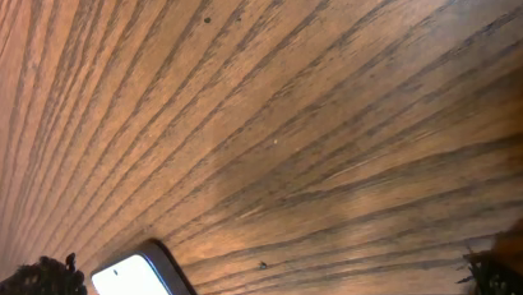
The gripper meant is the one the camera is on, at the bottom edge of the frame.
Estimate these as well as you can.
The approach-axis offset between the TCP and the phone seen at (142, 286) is 6.3 cm.
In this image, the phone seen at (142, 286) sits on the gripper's left.
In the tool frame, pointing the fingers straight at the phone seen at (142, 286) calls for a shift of 6.1 cm to the left and 6.5 cm down.
